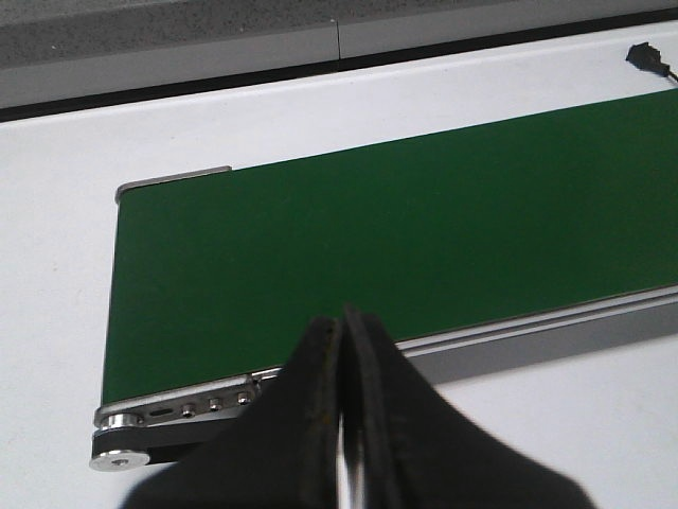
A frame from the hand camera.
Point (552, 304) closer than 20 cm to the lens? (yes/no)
no
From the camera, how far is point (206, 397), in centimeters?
about 26.8 cm
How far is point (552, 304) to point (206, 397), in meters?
about 0.190 m
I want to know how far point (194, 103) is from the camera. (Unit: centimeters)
about 51.8 cm
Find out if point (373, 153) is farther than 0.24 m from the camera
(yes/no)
yes
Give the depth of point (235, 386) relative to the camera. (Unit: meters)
about 0.267 m
